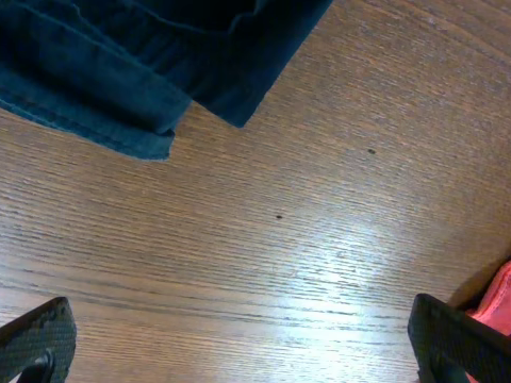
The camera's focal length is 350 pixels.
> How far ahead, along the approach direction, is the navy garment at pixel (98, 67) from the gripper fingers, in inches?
1.4 in more.
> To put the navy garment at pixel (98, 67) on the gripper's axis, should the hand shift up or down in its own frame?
Shift up.
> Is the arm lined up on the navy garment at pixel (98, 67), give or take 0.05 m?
no
